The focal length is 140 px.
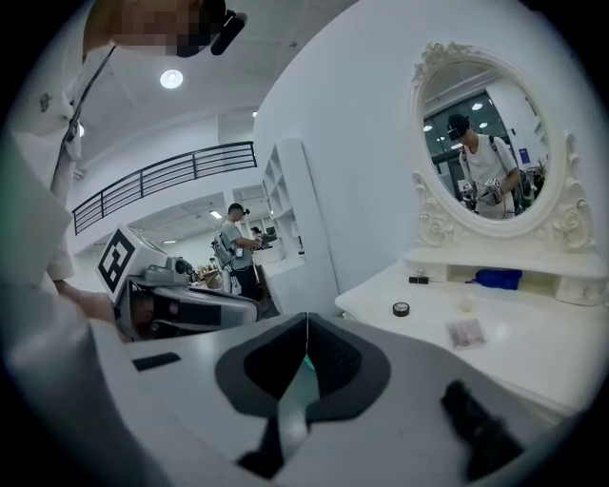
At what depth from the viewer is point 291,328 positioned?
0.086 metres

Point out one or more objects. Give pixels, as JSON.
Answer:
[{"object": "mirror", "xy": [485, 163]}]

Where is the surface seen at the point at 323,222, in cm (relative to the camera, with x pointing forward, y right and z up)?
(134.0, 12.5, 20.5)

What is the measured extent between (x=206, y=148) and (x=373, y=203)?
4.045 metres

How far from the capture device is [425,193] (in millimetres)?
474

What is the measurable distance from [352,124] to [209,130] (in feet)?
13.442

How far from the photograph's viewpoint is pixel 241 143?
120.29 inches

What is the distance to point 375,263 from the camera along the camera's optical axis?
88.9cm

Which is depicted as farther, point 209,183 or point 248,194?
point 248,194

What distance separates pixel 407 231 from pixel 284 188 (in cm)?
116.5

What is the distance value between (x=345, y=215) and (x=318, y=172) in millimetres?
477

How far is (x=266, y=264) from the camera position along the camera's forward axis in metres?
1.575

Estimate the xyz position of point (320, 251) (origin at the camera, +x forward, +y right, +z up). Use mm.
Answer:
(1337, 97, -72)

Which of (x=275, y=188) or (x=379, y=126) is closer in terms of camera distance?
(x=379, y=126)

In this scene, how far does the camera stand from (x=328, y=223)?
1.257 m

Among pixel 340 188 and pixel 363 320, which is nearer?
pixel 363 320

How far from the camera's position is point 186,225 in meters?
3.545

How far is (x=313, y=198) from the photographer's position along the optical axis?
131.0cm
